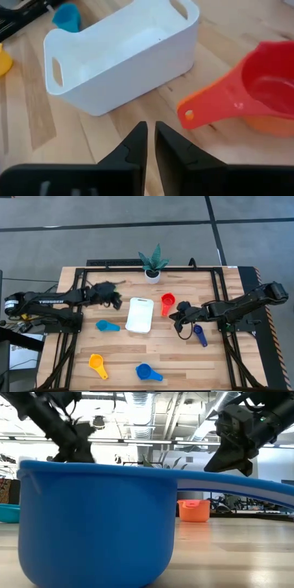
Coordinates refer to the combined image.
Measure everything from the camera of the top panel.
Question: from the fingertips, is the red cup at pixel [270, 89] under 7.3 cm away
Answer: no

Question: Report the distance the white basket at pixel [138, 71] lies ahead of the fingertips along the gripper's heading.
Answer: 108 mm from the fingertips.

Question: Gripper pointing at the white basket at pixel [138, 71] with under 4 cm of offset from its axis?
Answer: yes

